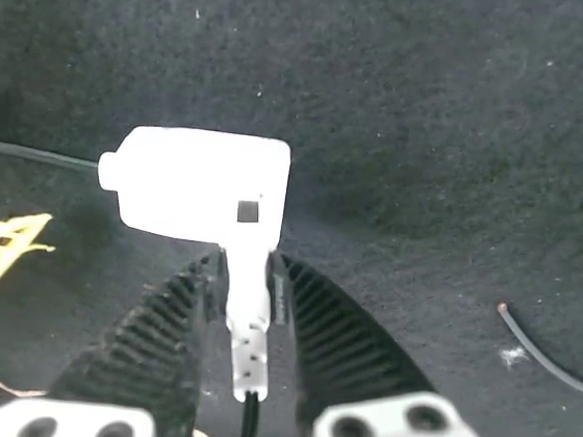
Between the spot at pixel column 179, row 191 and the white plug at column 247, row 317, how far is it?
4.3 cm
Checking: how far is the spot at pixel column 533, row 204 from the spot at pixel column 464, row 381?
9.0 cm
What's the depth of the spot at pixel column 141, row 70 in this frame?
13.0 cm
Please report the distance between the lens and the white plug at column 247, row 317.
12.1 cm
Please report the distance between the lens and the spot at pixel column 464, row 381.
20.2 cm
Between the spot at pixel column 174, row 164 and the spot at pixel column 174, row 112, what's the distance?
1.6 cm
